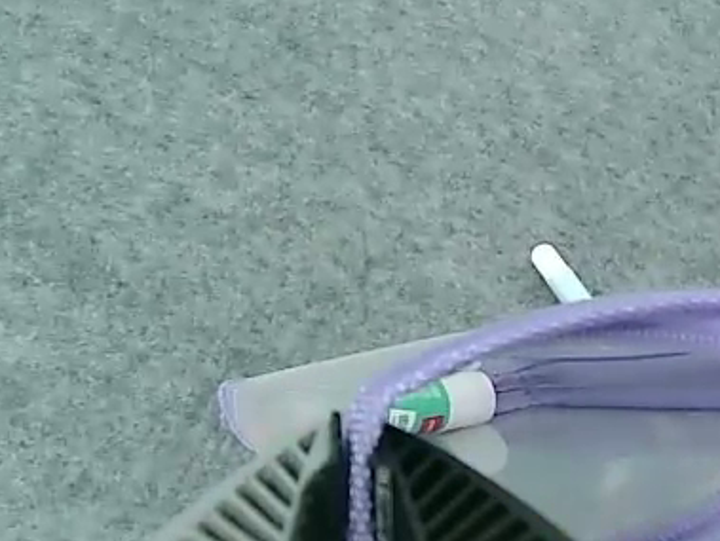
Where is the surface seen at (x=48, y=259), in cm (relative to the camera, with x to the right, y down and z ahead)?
(-11.2, -0.4, 31.9)

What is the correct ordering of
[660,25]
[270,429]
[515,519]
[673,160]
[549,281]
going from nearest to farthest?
1. [515,519]
2. [270,429]
3. [549,281]
4. [673,160]
5. [660,25]

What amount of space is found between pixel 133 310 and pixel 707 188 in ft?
0.874

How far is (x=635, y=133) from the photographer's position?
406mm

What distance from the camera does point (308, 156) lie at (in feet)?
1.186

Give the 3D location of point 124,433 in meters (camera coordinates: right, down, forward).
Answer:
(-0.081, 0.056, 0.298)

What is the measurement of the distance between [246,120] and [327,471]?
26.4 centimetres

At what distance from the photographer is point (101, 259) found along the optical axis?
324 millimetres

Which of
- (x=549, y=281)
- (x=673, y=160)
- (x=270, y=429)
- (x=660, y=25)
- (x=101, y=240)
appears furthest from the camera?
(x=660, y=25)

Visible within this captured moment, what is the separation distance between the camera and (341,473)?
122mm

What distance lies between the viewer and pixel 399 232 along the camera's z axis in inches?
13.98

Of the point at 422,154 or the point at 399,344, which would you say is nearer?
the point at 399,344

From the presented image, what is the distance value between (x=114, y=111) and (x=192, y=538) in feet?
0.913

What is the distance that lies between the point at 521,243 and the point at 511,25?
11.9 cm

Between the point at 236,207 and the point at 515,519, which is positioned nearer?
the point at 515,519

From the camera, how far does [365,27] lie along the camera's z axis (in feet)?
1.303

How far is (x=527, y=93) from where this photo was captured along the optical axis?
0.401m

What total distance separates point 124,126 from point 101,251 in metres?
0.056

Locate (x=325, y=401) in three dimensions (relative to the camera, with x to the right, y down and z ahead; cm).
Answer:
(-1.2, 4.6, 30.0)

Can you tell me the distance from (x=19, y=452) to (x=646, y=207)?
0.911 feet

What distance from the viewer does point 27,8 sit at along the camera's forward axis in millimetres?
363

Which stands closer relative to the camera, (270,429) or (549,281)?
(270,429)

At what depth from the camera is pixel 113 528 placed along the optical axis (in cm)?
28.5
